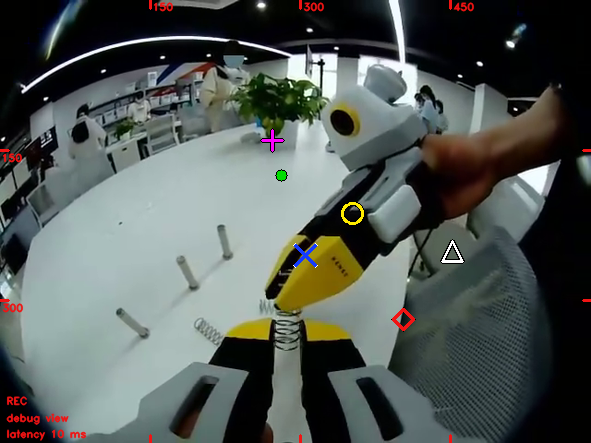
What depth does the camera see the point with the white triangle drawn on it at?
69 cm.
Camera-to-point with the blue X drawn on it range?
10 cm.
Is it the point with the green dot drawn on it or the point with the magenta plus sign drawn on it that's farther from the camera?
The point with the magenta plus sign drawn on it.
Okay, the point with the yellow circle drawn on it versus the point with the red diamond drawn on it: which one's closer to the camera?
The point with the yellow circle drawn on it.
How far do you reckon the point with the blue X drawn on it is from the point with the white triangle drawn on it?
97 cm.
